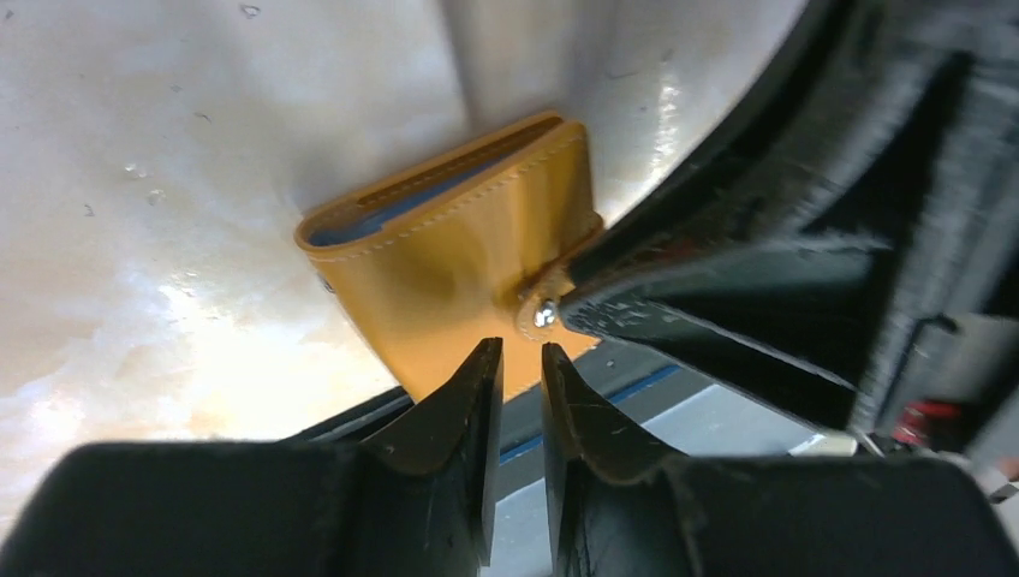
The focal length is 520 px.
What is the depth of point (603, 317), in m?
0.143
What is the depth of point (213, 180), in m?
0.111
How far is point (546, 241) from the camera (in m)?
0.147
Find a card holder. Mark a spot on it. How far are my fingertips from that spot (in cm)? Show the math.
Where the fingertips would meet: pixel (518, 356), depth: about 14.9 cm
Card holder: pixel (436, 249), depth: about 13.0 cm
Forward = object depth - fingertip depth = 13.0 - 14.9 = -1.9 cm
Right of the fingertips: about -2.0 cm
Down from the fingertips: about -2.9 cm
Total distance = sqrt(forward^2 + right^2 + down^2) = sqrt((-1.9)^2 + (-2.0)^2 + (-2.9)^2) = 4.0 cm
